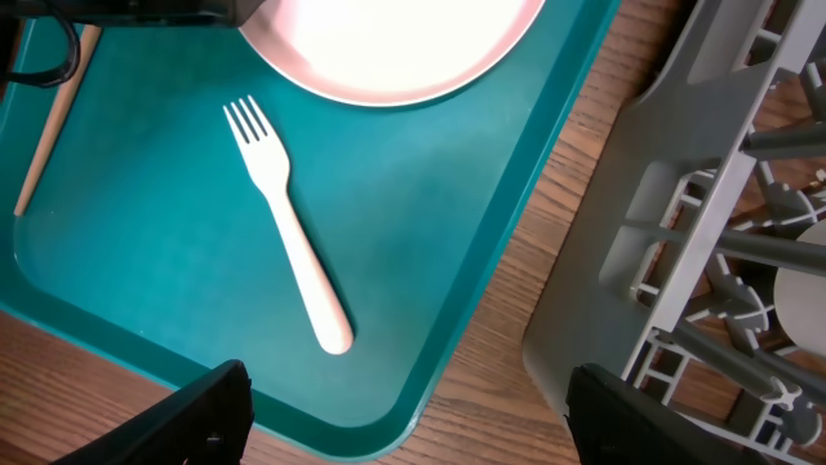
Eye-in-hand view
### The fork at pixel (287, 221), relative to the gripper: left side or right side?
left

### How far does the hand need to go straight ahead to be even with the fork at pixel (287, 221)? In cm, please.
roughly 15.5 centimeters

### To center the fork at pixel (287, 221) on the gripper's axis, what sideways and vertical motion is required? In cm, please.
left: 7.3 centimeters; down: 2.7 centimeters

